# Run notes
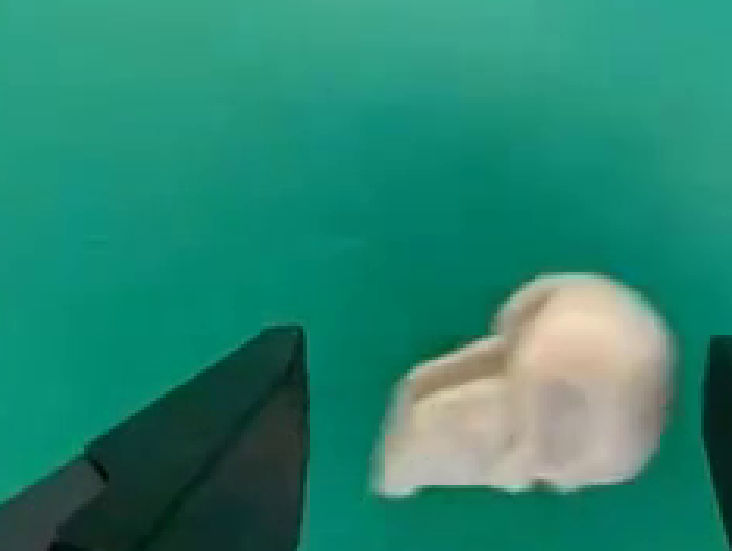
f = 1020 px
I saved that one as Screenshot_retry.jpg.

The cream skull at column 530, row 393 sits 10.7 cm from the camera.
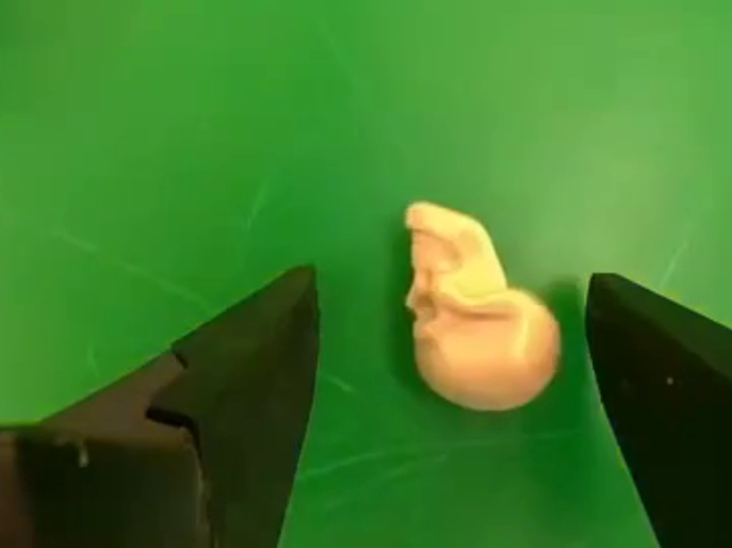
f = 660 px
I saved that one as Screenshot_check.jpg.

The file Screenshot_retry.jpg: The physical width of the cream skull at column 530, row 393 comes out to 3.0 cm.
